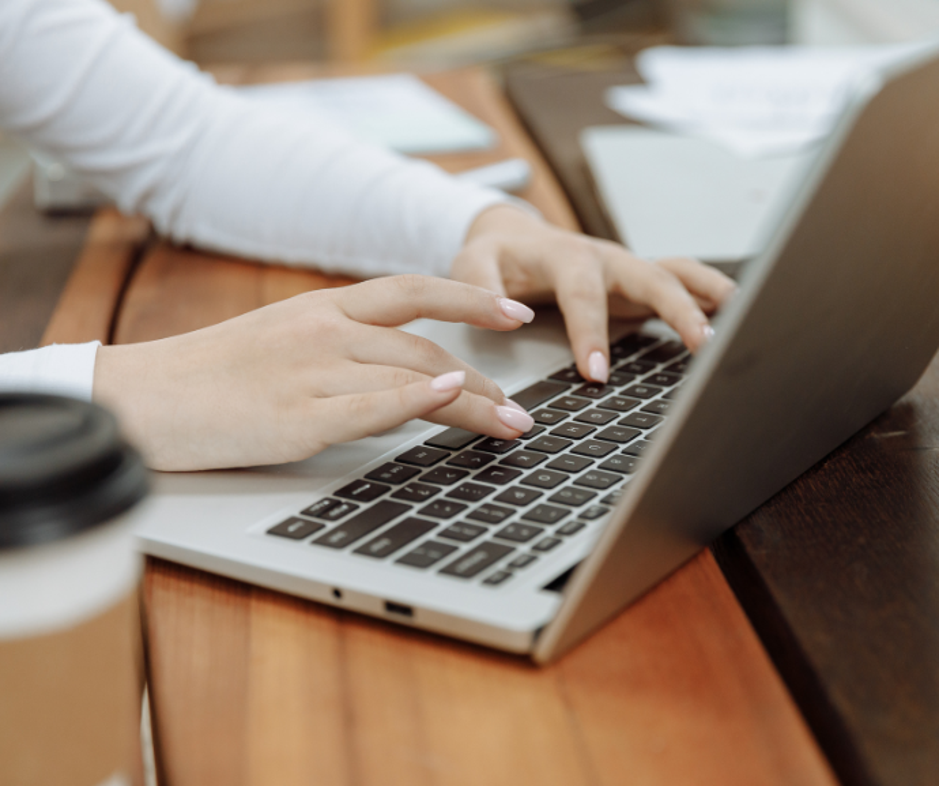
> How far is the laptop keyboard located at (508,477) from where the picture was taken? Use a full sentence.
From the lens, the laptop keyboard located at (508,477) is about 51.4cm away.
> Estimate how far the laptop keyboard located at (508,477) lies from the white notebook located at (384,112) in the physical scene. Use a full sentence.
The real-world distance between the white notebook located at (384,112) and the laptop keyboard located at (508,477) is approximately 57.4cm.
